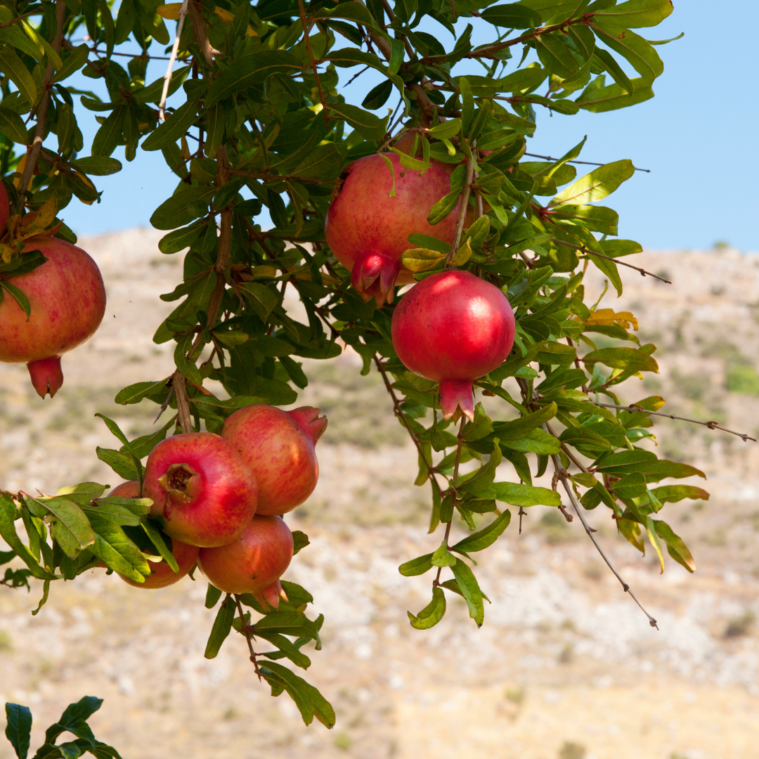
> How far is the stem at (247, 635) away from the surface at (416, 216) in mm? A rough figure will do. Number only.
372
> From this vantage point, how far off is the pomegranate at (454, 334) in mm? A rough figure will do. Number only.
708
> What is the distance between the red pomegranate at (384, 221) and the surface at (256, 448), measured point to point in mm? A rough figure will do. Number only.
170
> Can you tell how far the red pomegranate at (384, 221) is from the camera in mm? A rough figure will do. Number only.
778
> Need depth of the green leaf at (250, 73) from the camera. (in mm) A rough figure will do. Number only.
843
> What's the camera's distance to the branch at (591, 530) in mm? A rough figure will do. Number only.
850
